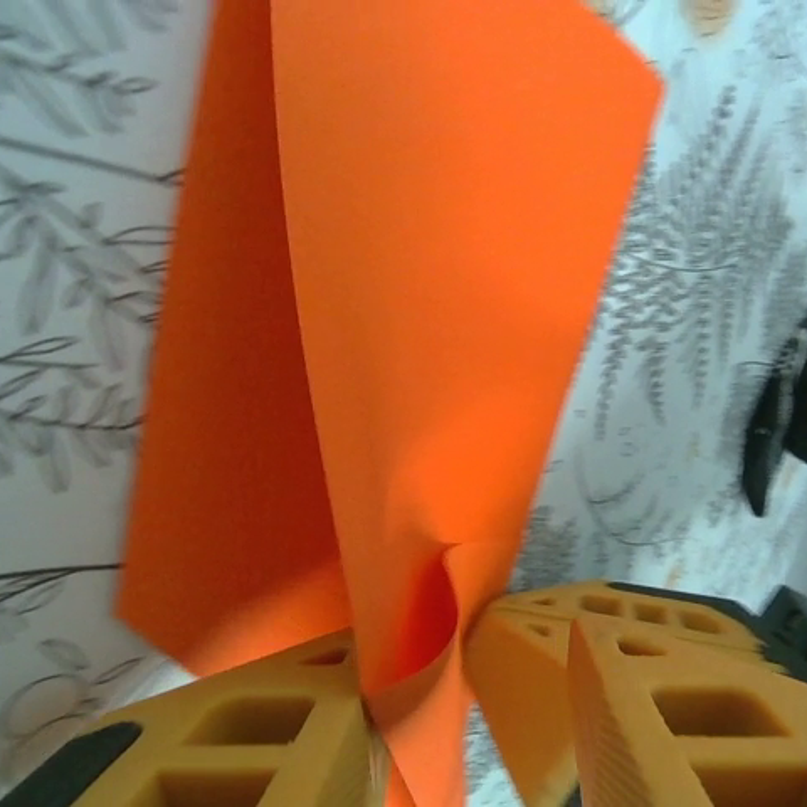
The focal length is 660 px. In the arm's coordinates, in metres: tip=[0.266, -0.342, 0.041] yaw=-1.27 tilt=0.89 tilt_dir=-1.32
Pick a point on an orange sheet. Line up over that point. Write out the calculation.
Orange sheet: pixel (451, 152)
Where the gripper would land: (365, 577)
Error right in the image ≈ 0.029 m
Error up in the image ≈ 0.061 m
Image right, in the arm's axes = (cos(yaw), sin(yaw)) = (cos(-1.27), sin(-1.27)) = (0.296, -0.955)
Image up, in the arm's axes = (-sin(yaw), cos(yaw)) = (0.955, 0.296)
Move = error right · image right + error up · image up = 0.029 · (0.296, -0.955) + 0.061 · (0.955, 0.296) = (0.067, -0.010) m
New position = tip + move = (0.266, -0.342) + (0.067, -0.010) = (0.333, -0.352) m
Length of the move = √(0.067² + (-0.010)²) = 0.068 m
Lined up already (within 0.02 m)? 0.068 ≥ 0.02, so no
